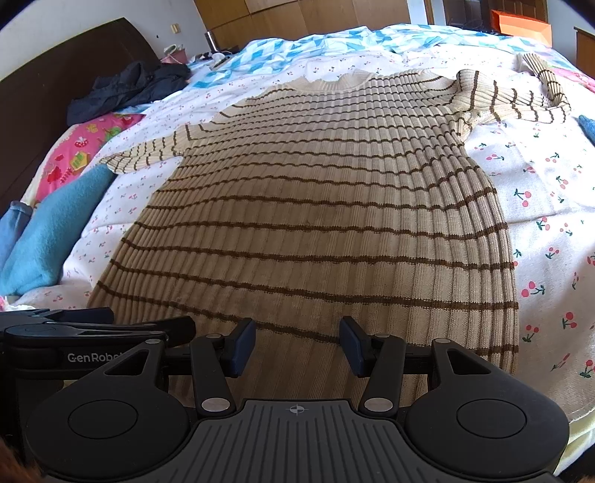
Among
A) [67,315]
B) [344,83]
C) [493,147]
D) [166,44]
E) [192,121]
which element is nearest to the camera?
[67,315]

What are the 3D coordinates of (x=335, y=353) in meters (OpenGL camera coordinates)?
(0.021, -0.057, -0.154)

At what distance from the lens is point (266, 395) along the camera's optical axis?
14.8cm

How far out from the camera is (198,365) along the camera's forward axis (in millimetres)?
72

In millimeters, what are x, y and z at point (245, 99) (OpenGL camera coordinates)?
(-103, 307, -470)

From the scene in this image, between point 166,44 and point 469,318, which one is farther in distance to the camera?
point 166,44

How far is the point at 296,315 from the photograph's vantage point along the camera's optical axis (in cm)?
17.5

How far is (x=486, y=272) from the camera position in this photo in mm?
152

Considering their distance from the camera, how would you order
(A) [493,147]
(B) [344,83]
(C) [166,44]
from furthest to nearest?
(C) [166,44] → (B) [344,83] → (A) [493,147]

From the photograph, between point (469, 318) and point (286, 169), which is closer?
point (469, 318)

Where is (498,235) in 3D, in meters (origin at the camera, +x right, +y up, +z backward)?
(0.140, 0.015, -0.157)

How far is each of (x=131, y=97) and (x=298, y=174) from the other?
90.3 cm

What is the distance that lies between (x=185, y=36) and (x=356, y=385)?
2446 millimetres

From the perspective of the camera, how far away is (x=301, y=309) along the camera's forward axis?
177mm

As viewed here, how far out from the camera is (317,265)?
0.19m

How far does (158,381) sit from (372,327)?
12.6 cm

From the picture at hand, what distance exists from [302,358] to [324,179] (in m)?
0.16

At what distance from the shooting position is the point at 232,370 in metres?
0.09

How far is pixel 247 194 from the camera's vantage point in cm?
25.7

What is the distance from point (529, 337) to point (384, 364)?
13.5 cm

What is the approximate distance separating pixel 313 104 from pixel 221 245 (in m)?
0.28

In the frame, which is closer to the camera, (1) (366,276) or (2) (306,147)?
(1) (366,276)

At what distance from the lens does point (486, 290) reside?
0.15m
